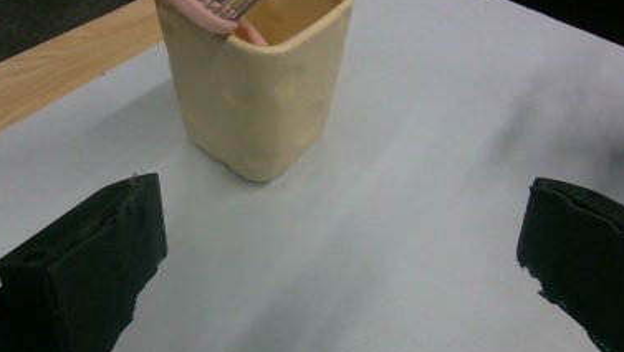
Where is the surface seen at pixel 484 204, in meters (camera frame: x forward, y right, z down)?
(0.260, 0.124, 0.020)

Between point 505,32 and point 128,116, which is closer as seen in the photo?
point 128,116

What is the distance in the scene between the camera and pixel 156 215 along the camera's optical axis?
81mm

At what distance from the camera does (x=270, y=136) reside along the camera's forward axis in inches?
7.90

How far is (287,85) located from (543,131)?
0.832 feet

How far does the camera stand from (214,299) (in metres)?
0.199

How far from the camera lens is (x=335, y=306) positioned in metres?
0.206

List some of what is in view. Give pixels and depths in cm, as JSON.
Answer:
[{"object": "cup", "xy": [259, 85], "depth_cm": 16.9}]

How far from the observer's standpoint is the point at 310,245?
225mm

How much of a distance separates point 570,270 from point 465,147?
23.3 cm

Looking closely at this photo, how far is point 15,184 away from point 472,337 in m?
0.293

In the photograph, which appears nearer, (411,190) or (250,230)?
(250,230)

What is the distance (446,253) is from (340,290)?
0.076 meters

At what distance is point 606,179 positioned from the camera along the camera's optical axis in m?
0.290

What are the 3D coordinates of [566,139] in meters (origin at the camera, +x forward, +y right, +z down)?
(0.310, 0.220, -0.031)

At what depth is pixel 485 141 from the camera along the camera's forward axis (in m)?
0.297

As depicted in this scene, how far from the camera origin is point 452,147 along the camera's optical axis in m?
0.288

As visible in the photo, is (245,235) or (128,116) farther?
(128,116)
